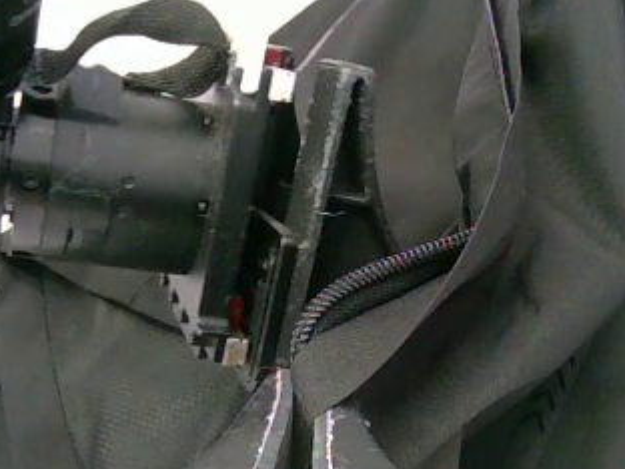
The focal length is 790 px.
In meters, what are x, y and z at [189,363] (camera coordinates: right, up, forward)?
(-0.058, -0.062, 0.372)

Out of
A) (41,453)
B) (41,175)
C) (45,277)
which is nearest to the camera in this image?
(41,175)

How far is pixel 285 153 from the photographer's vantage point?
25.0 cm

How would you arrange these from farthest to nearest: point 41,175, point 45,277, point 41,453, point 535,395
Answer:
point 45,277, point 41,453, point 535,395, point 41,175

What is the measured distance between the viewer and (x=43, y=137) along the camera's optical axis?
0.22 m

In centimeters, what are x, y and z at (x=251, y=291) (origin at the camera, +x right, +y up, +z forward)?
(-1.9, -1.8, 24.2)

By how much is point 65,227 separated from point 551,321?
154mm

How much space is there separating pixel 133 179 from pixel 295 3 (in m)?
0.34

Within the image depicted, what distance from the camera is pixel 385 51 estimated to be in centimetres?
40.2

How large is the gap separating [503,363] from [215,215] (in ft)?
0.33

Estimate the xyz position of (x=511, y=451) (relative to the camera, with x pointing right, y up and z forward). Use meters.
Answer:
(0.071, -0.077, 0.269)

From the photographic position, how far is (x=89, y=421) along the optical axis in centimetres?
37.1

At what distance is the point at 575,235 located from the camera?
0.866 ft

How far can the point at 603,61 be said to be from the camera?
27.6cm

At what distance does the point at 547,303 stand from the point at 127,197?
138 mm

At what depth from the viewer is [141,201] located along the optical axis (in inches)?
9.07

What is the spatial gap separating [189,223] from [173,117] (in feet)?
0.10

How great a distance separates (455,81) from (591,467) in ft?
0.64

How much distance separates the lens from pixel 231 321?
239 mm

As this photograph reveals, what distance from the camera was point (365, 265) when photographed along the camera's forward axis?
0.25m

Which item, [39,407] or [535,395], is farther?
[39,407]

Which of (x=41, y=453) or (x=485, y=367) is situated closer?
(x=485, y=367)

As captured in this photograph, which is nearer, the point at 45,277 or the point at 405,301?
the point at 405,301
